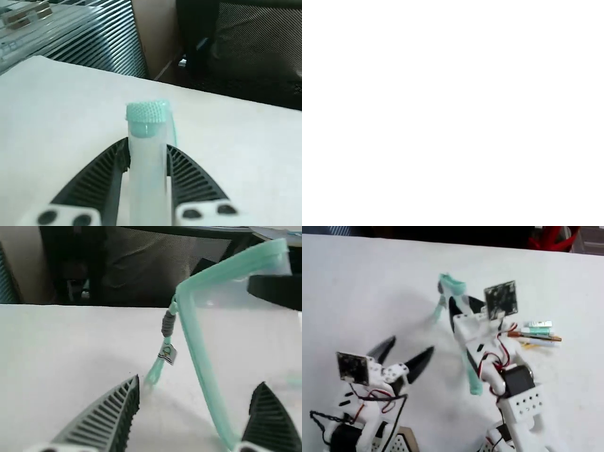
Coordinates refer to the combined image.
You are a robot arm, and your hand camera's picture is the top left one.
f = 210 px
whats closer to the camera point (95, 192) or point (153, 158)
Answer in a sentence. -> Of point (95, 192) and point (153, 158), nearest the camera position is point (95, 192).
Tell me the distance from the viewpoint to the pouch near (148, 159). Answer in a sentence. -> Measured from the camera, the pouch near (148, 159) is 13.2 centimeters away.
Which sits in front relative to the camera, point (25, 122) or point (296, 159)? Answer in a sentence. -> Weighing point (25, 122) against point (296, 159) for camera distance, the nearer is point (296, 159).
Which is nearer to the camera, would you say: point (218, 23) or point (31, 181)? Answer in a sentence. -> In this photo, of point (218, 23) and point (31, 181), the one closer to the camera is point (31, 181).
